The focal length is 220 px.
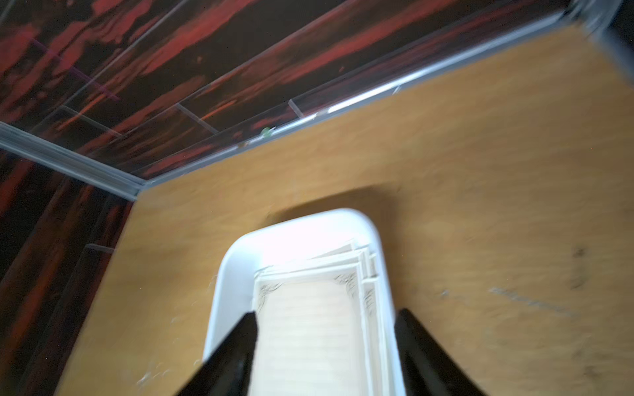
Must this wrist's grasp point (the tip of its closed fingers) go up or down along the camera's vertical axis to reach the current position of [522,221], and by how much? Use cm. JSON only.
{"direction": "up", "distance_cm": 2.4}

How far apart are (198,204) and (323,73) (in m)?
0.420

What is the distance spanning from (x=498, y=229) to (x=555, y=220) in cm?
5.2

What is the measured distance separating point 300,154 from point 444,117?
0.867 ft

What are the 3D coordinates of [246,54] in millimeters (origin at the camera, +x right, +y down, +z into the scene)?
(-132, -233, 390)

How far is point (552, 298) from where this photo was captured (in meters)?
0.217

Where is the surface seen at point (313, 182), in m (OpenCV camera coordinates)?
(-0.014, -0.024, 0.418)

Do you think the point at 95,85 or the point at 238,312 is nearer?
the point at 238,312

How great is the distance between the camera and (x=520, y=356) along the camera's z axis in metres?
0.212

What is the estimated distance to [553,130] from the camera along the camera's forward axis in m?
0.273

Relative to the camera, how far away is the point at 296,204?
0.416 metres

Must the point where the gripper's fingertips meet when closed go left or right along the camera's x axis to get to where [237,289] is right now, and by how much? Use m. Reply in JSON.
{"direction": "left", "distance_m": 0.127}

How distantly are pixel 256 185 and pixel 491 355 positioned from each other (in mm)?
446

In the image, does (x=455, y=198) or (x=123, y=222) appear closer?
(x=455, y=198)

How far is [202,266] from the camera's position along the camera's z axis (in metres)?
0.465

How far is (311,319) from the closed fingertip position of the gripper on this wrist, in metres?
0.245

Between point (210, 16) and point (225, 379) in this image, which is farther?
point (210, 16)

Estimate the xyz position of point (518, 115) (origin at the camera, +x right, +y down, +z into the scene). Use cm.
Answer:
(26.7, -10.2, 29.9)

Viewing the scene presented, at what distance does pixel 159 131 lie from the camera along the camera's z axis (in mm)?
560

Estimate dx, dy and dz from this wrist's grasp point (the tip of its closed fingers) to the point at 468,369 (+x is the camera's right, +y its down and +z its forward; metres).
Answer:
(0.148, 0.114, 0.130)

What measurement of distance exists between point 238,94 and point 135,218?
1.769 feet

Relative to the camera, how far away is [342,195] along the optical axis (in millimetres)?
376

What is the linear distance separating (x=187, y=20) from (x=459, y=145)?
0.451m

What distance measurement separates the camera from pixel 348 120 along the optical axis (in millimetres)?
438

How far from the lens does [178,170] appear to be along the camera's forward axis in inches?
26.90

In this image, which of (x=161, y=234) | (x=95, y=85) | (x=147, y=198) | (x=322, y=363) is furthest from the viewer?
(x=147, y=198)

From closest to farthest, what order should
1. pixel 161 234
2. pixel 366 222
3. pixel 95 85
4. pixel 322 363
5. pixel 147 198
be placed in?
pixel 366 222
pixel 322 363
pixel 95 85
pixel 161 234
pixel 147 198
